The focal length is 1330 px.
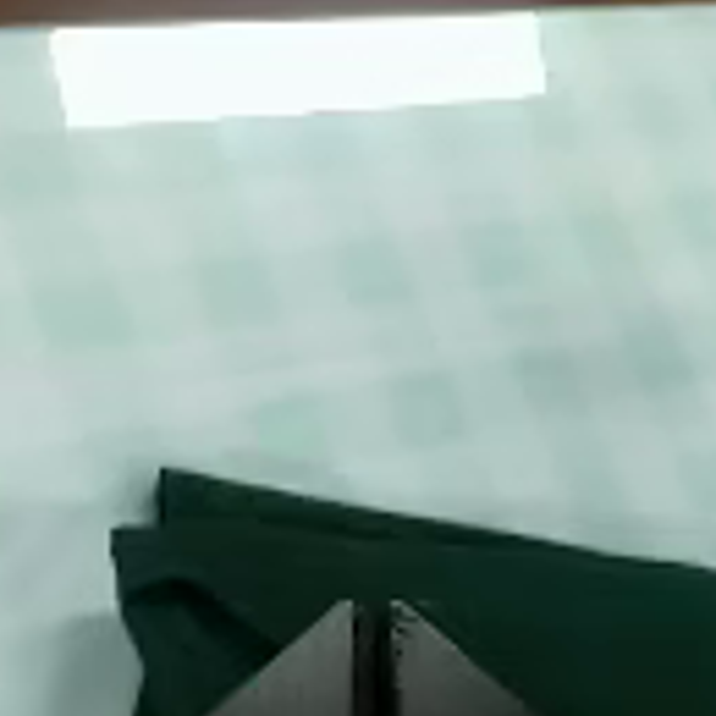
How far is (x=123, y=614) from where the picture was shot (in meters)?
0.528

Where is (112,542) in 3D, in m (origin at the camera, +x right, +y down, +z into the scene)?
(-0.100, 0.075, 0.538)

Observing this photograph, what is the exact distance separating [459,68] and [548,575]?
305 mm

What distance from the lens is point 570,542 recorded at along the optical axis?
2.147 ft

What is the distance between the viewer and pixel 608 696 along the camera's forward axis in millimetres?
601

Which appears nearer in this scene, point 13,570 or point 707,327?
point 13,570

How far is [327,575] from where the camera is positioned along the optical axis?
56.2 cm

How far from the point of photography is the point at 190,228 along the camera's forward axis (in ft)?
2.117

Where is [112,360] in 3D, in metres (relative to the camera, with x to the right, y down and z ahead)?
(-0.110, 0.001, 0.599)

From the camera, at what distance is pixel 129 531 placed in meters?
0.542

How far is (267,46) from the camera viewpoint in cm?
71.1

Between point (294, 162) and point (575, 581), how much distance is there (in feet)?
0.837

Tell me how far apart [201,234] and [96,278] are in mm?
60

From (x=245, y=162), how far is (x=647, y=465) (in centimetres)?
26.1

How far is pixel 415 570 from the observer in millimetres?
584

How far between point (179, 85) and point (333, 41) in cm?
9.9

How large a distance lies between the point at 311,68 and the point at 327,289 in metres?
0.132

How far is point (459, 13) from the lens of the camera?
777 mm

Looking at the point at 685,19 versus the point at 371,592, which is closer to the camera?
the point at 371,592

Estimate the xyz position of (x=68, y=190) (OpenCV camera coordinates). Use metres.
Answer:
(-0.135, -0.078, 0.627)

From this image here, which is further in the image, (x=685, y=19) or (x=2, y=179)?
(x=685, y=19)
